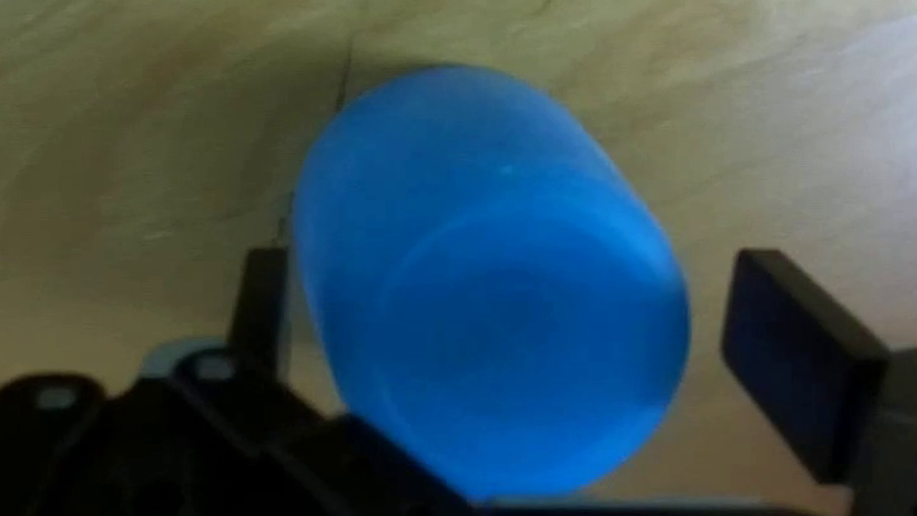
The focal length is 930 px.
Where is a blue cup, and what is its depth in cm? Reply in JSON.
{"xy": [485, 258], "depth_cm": 14.5}
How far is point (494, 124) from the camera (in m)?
0.173
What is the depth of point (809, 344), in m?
0.134
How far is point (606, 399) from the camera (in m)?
0.151
